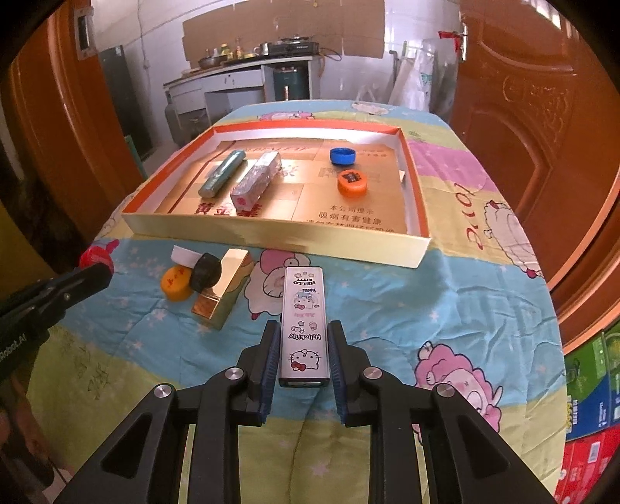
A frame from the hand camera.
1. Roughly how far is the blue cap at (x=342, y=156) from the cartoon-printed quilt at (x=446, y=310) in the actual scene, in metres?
0.191 m
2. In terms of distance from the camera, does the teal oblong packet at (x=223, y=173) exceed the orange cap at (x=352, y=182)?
yes
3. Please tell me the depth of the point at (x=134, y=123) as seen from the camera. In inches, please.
70.5 in
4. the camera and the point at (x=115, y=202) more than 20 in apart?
no
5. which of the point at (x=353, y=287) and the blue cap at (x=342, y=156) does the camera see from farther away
the blue cap at (x=342, y=156)
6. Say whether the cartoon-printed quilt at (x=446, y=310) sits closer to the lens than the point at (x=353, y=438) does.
no
